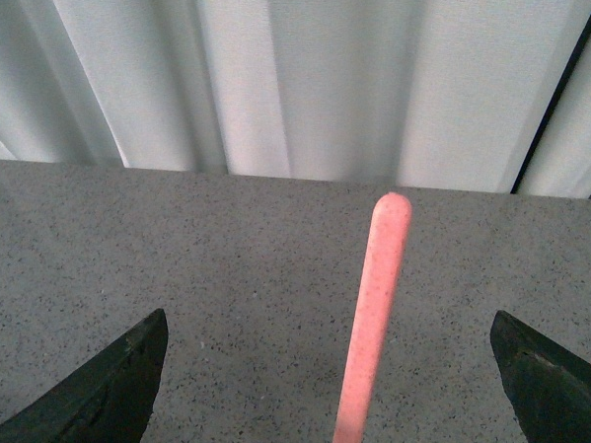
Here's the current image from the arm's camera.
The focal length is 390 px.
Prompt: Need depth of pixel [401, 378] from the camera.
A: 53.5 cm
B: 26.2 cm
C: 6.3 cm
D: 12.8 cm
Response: B

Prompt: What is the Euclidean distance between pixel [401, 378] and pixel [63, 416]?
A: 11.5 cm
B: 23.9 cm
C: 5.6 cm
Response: B

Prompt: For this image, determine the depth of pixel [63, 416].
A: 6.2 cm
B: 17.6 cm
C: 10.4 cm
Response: A

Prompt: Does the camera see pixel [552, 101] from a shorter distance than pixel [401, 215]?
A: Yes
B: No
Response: B

